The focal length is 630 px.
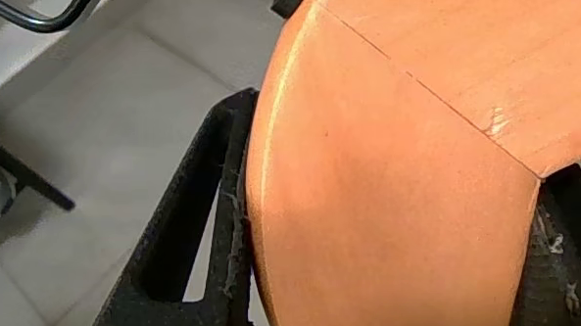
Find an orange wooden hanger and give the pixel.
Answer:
[477,24]

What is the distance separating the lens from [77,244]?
1.313 m

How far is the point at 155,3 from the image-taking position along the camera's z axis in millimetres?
1671

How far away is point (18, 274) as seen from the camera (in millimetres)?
1314

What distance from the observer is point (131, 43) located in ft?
5.277

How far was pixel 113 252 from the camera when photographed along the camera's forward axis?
1271mm

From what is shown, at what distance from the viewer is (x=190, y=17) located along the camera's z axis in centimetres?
159.6

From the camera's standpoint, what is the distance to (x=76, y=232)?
4.362 feet

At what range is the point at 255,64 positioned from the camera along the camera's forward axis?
4.696ft
